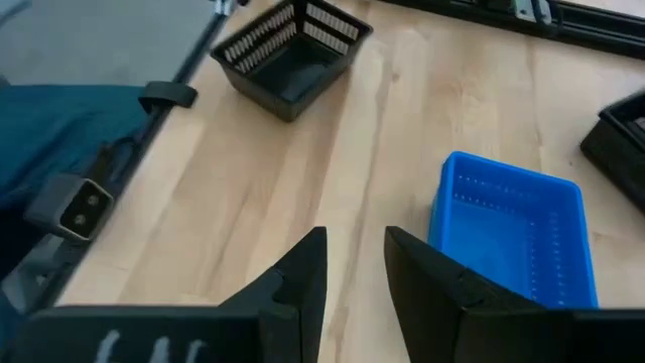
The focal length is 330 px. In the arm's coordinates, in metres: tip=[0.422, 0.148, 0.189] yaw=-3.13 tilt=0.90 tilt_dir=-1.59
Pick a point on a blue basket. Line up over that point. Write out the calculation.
Blue basket: pixel (514, 232)
Going straight down, the gripper lands at: (329, 322)
Error right in the image ≈ 0.181 m
Error up in the image ≈ 0.083 m
Image right, in the arm's axes = (cos(yaw), sin(yaw)) = (cos(-3.13), sin(-3.13)) = (-1.000, -0.012)
Image up, in the arm's axes = (-sin(yaw), cos(yaw)) = (0.012, -1.000)
Move = error right * image right + error up * image up = 0.181 * (-1.000, -0.012) + 0.083 * (0.012, -1.000) = (-0.180, -0.085) m
Goal = tip + move = (0.422, 0.148) + (-0.180, -0.085) = (0.242, 0.063) m
Length of the move = sqrt((-0.180)^2 + (-0.085)^2) = 0.199 m
Lined up before moving (within 0.02 m)? 0.199 >= 0.02, so no
